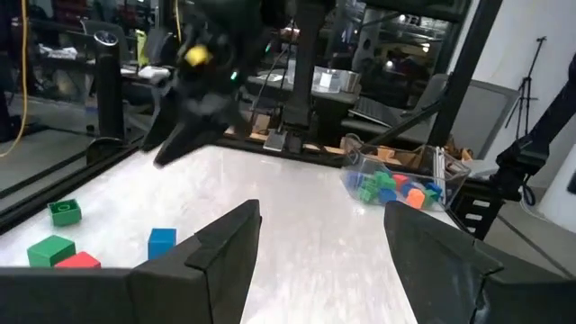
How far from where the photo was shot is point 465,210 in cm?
79.0

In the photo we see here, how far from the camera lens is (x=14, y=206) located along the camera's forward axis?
0.397 m

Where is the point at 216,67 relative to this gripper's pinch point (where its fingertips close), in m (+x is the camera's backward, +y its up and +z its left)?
(-0.213, 0.128, 0.092)

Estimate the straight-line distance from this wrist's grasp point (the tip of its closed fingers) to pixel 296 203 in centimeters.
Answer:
46.5

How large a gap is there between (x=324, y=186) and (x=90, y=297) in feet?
2.098

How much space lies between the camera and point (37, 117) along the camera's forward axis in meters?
2.704

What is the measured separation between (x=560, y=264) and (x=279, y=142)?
2.393m

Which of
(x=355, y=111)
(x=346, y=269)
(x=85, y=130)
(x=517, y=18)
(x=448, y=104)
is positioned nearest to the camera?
(x=346, y=269)

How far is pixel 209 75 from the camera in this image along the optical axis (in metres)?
0.319

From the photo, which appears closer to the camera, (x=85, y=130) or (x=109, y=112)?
(x=109, y=112)

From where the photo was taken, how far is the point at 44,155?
7.117ft

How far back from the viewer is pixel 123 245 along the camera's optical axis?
0.387 metres

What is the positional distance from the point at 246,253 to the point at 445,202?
68.7cm

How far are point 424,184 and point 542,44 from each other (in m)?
2.623

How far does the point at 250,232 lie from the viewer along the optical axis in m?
0.092

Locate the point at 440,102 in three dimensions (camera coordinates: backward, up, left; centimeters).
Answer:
(-70.0, 15.2, -36.3)

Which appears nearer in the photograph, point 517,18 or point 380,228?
point 380,228

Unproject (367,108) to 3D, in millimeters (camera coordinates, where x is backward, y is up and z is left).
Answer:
(-1168, 227, -309)

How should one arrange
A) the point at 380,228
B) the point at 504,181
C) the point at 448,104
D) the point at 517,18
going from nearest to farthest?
the point at 380,228 → the point at 448,104 → the point at 504,181 → the point at 517,18

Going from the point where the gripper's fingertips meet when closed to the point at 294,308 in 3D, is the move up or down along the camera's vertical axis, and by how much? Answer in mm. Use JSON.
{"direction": "down", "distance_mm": 152}

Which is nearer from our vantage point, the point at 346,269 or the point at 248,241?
the point at 248,241

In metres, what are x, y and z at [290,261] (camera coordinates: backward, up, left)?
(-0.419, -0.139, 0.000)

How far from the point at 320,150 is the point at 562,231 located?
2.883 meters

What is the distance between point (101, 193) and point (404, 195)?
1.942 ft

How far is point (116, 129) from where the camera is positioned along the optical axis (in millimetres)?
1572

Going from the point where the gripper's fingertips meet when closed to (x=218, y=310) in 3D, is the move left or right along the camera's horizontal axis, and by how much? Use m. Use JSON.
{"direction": "left", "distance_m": 0.027}

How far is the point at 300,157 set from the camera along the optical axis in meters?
0.787
